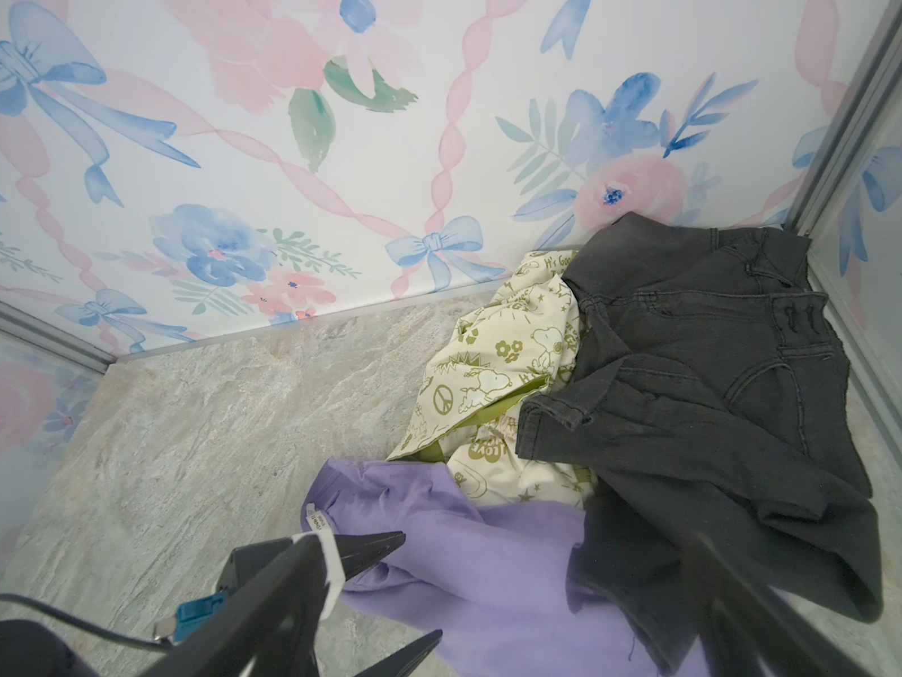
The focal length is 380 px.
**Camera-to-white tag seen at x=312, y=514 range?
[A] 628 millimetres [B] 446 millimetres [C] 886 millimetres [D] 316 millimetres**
B

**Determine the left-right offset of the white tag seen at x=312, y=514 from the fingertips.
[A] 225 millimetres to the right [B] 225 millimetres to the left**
B

